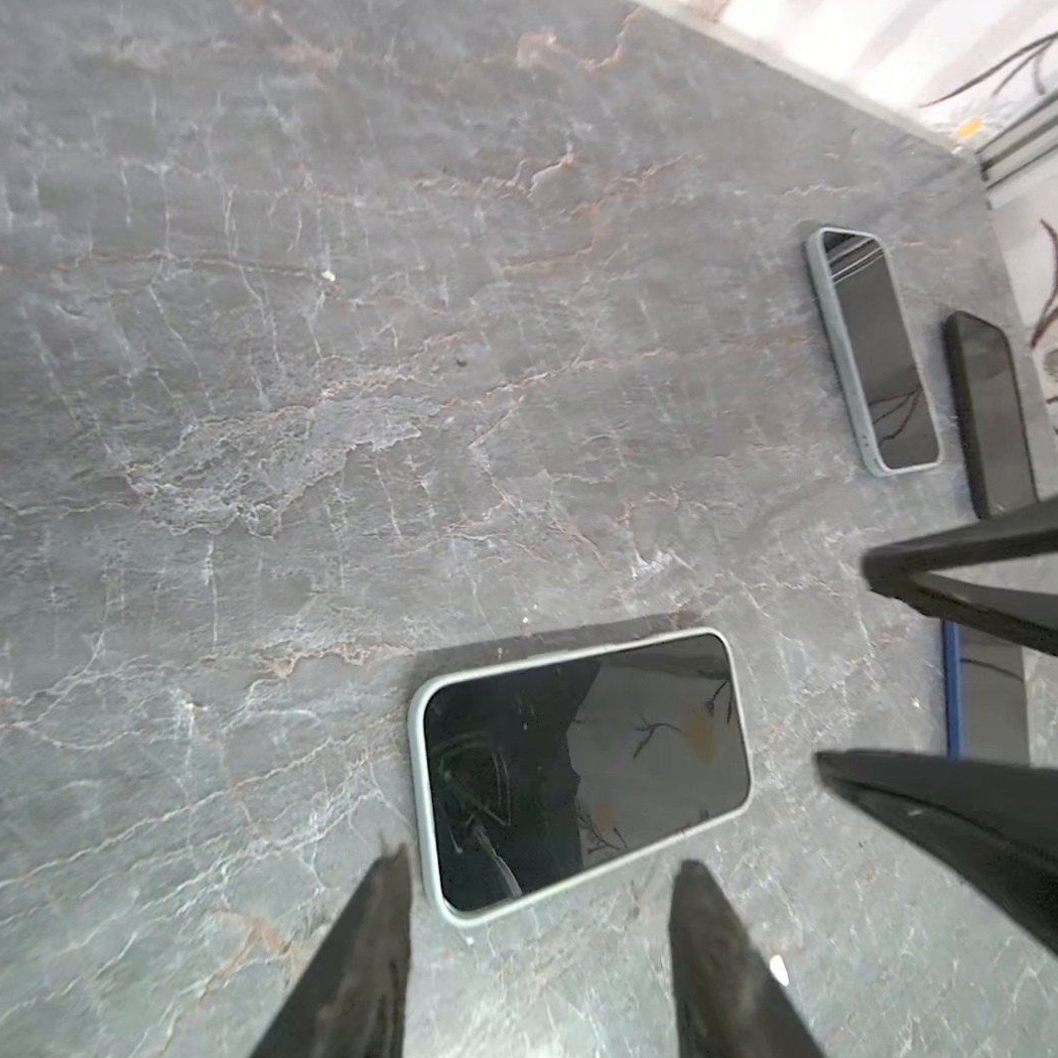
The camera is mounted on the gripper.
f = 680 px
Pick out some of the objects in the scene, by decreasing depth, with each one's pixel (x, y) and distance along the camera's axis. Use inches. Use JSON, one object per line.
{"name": "black smartphone", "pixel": [985, 388], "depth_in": 19.1}
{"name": "black smartphone", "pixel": [861, 306], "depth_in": 16.7}
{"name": "black smartphone", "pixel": [986, 708], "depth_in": 15.8}
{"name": "black smartphone", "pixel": [536, 778], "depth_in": 9.5}

